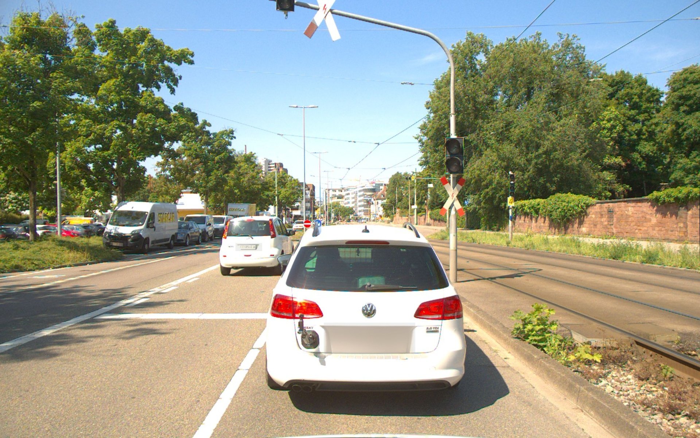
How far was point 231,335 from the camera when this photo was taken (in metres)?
7.59

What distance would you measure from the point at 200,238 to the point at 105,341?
32.6 metres

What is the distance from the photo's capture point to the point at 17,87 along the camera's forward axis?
2287 cm

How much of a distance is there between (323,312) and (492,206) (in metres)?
50.9

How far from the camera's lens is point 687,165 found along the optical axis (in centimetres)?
7777

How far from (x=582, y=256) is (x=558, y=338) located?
1477 cm

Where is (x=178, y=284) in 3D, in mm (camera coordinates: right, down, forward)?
(-4110, 1531, 13649)

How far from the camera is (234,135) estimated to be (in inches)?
2168

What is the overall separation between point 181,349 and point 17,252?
16.9 metres

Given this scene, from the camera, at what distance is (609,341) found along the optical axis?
6696mm

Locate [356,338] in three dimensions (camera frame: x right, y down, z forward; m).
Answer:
(0.00, 0.90, 4.54)

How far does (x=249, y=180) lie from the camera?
6280 cm

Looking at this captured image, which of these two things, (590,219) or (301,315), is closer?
(301,315)

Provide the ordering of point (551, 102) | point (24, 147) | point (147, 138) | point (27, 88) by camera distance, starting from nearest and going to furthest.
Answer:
point (24, 147)
point (27, 88)
point (147, 138)
point (551, 102)

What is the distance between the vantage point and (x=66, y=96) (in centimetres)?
2395

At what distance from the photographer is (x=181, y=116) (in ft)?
109

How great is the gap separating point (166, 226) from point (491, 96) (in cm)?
4012

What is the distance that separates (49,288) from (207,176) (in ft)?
107

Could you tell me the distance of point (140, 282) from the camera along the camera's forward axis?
14.4 m

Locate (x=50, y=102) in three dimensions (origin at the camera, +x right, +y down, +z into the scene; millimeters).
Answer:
(-11763, -4160, 22665)

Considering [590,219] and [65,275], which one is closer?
[65,275]

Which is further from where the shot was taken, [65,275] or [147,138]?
[147,138]

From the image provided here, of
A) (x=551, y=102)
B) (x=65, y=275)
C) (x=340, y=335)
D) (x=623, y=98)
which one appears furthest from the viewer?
(x=623, y=98)
